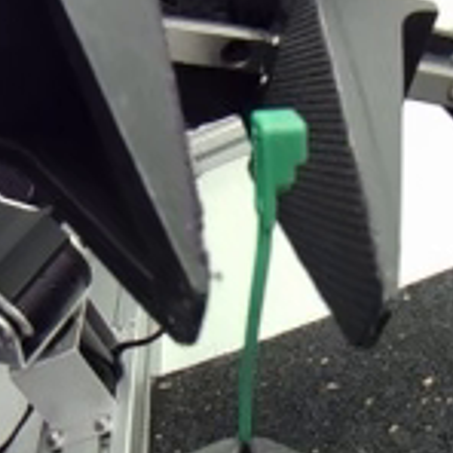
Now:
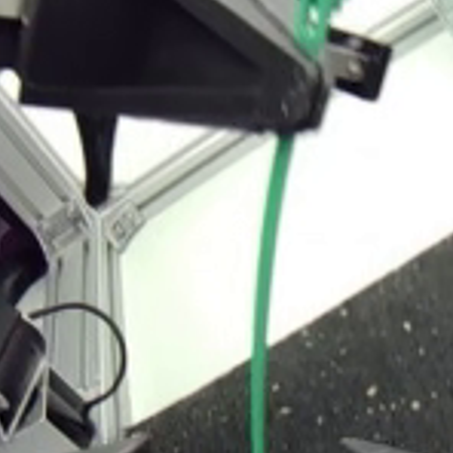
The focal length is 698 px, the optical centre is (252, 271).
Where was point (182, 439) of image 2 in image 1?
[214, 396]
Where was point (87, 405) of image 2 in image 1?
[120, 346]
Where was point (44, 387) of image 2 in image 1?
[80, 319]
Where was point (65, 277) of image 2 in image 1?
hidden
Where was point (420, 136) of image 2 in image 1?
out of view
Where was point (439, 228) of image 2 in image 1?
out of view
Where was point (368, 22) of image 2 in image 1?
out of view
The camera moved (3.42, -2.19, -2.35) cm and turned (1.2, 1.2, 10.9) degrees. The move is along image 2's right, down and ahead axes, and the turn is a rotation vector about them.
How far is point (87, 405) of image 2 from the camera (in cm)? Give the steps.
In image 1: (120, 346)
Lens distortion: too large to triangulate
Estimated depth ~ 52.6 cm
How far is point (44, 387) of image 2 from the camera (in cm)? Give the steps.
In image 1: (80, 319)
Lens distortion: too large to triangulate
Estimated depth ~ 48.9 cm
